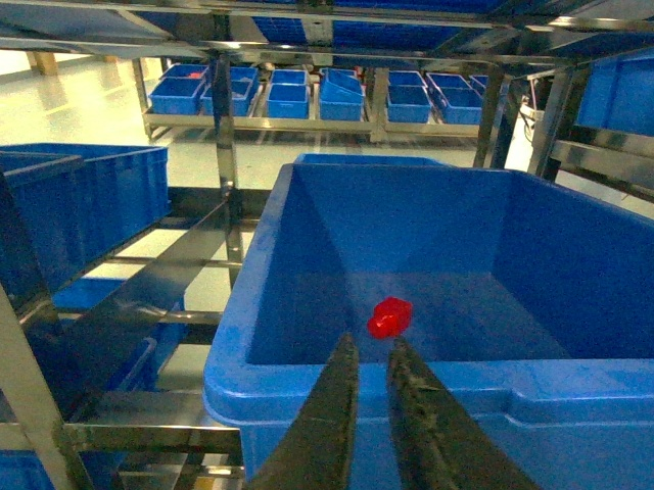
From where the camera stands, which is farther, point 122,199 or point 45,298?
point 122,199

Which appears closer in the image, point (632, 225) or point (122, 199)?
point (632, 225)

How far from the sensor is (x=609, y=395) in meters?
0.155

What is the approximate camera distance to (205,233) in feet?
2.721

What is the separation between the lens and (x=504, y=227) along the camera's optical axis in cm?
62.8

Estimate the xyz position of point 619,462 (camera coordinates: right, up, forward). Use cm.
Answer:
(12.4, -9.1, 17.4)

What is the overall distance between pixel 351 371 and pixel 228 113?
0.945 meters

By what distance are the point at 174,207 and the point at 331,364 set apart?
1.034 metres

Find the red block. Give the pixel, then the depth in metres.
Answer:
[390,317], 0.487 metres

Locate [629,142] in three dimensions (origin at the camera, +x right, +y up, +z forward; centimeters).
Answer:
(58.0, 21.4, 78.2)

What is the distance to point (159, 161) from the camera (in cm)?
95.2

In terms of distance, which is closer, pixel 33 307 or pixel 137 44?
pixel 33 307

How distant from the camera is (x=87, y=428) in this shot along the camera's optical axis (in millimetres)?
357

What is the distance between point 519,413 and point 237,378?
0.110 metres

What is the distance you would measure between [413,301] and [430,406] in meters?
0.506

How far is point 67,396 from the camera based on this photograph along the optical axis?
0.361 m

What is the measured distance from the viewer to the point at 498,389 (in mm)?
156

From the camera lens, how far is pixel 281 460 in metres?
0.062
